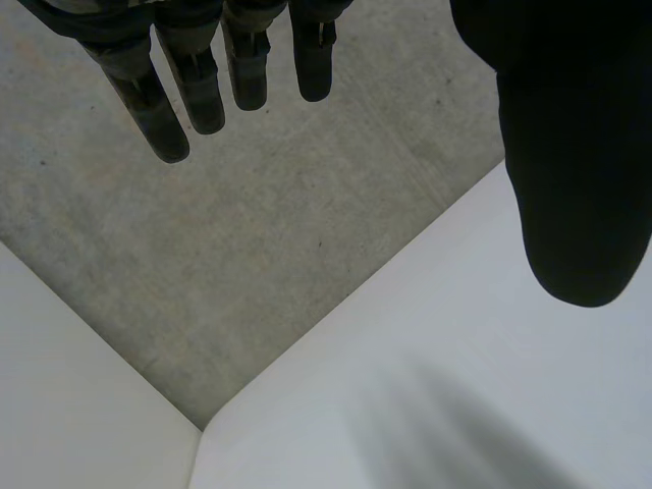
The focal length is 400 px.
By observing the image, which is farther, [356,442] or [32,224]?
[32,224]

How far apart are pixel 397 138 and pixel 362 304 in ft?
0.93

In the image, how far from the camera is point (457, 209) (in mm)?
662

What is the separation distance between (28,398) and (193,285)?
25.9 centimetres

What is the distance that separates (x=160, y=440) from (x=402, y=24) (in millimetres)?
737

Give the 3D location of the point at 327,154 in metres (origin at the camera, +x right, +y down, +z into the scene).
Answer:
(0.001, -0.153, 0.655)

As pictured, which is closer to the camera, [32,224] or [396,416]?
[396,416]

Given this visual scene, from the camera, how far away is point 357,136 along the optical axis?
2.161ft

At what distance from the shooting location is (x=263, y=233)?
65.4cm

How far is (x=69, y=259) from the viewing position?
612 mm

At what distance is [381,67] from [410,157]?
153 mm

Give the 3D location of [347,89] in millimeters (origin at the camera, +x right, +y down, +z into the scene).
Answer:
(34, -258, 647)

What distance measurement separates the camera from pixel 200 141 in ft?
2.04

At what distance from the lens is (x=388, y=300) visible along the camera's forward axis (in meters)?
0.56

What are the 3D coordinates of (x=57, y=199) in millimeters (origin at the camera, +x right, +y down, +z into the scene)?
(-408, -74, 600)

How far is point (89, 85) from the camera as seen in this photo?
1.927ft

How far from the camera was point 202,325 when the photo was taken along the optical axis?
0.66m

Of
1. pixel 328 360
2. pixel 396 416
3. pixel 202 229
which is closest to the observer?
pixel 396 416

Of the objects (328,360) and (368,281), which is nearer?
(328,360)

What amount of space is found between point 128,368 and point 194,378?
10.3cm

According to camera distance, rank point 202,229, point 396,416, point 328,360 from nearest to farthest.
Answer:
point 396,416 → point 328,360 → point 202,229

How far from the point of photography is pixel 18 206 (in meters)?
0.59

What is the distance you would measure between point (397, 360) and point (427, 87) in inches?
18.37
